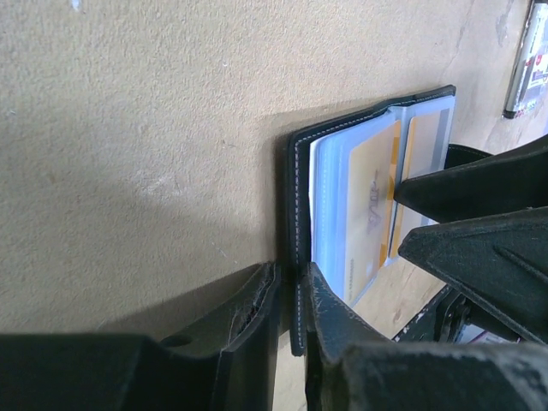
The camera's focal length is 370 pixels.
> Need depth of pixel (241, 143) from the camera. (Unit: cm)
12.4 cm
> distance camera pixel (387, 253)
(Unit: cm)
20.8 cm
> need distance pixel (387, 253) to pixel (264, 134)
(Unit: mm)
117 mm
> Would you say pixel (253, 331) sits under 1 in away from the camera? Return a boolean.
false
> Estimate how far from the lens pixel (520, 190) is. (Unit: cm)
17.8 cm
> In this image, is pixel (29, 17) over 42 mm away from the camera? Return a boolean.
true
